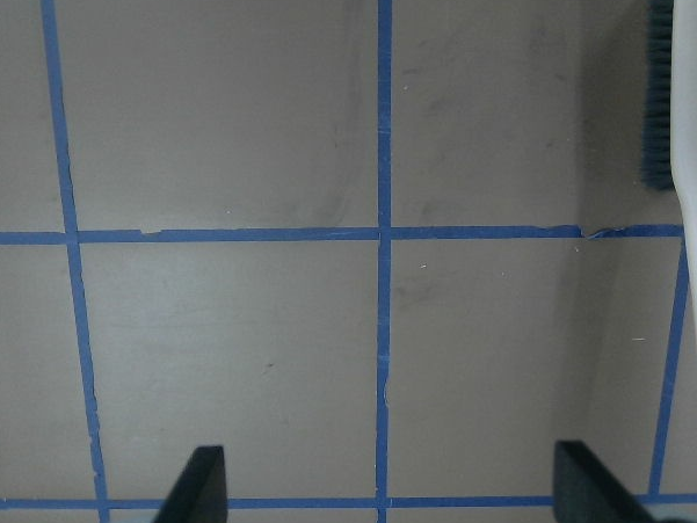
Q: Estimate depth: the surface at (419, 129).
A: 40.3 centimeters
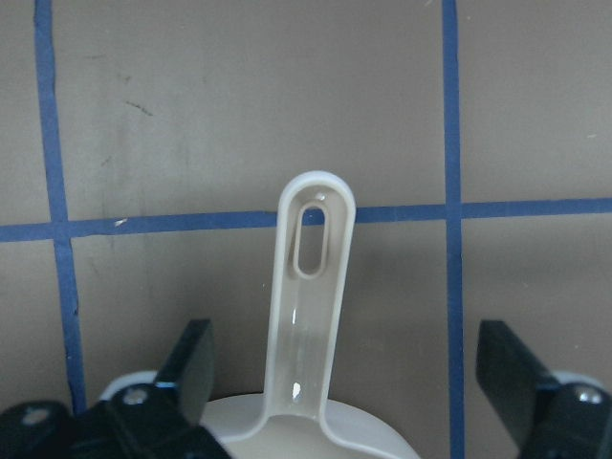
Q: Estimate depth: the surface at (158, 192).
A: 26.0 centimeters
